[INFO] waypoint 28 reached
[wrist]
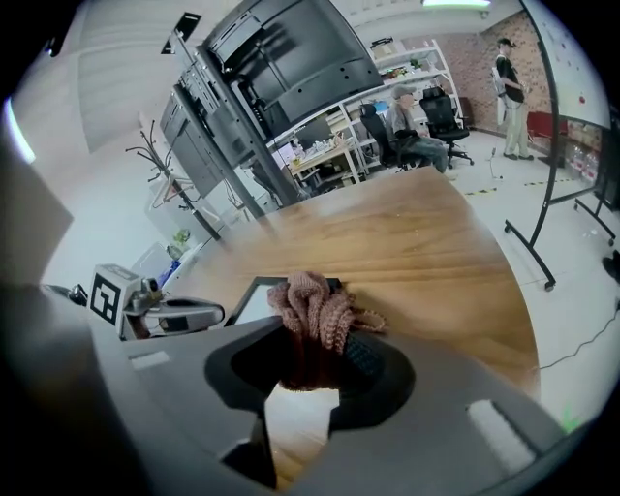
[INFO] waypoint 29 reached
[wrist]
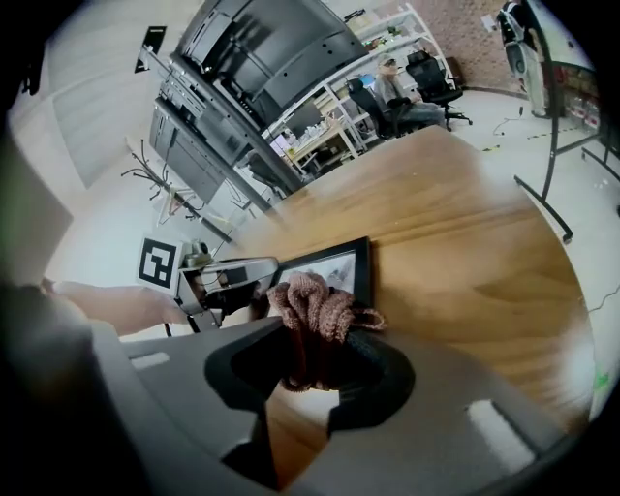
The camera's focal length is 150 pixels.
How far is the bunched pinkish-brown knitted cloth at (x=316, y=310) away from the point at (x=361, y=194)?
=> Roughly 21.9 centimeters.
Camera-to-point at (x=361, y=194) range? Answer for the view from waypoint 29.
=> Roughly 24.0 centimeters.
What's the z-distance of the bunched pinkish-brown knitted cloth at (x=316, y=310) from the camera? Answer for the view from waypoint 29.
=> Roughly 8.4 centimeters.
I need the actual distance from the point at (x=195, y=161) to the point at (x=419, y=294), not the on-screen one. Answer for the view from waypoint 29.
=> Roughly 106.3 centimeters.
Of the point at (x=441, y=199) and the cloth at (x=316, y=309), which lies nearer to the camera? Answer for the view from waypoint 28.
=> The cloth at (x=316, y=309).
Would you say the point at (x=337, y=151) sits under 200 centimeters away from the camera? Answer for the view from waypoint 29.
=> No.
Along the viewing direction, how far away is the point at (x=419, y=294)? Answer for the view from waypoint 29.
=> Roughly 9.8 centimeters.
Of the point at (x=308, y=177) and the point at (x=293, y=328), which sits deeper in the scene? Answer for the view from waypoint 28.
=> The point at (x=308, y=177).
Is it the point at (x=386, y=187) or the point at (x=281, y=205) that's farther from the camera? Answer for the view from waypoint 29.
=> The point at (x=281, y=205).
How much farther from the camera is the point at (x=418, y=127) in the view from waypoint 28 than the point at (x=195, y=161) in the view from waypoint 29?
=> 49.9 centimeters.
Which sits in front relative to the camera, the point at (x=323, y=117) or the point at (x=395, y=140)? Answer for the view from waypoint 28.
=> The point at (x=395, y=140).
